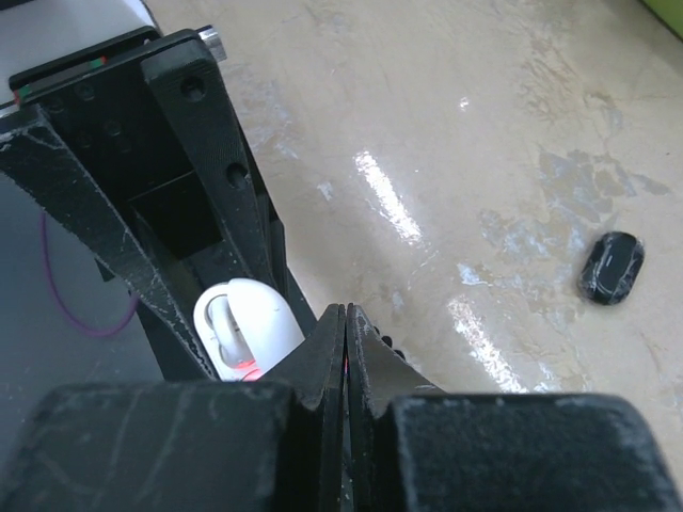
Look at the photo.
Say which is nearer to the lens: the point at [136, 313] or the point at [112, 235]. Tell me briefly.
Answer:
The point at [112, 235] is nearer.
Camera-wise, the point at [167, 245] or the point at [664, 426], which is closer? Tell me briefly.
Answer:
It's the point at [167, 245].
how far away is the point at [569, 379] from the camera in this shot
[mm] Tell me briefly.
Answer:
Around 352 millimeters.
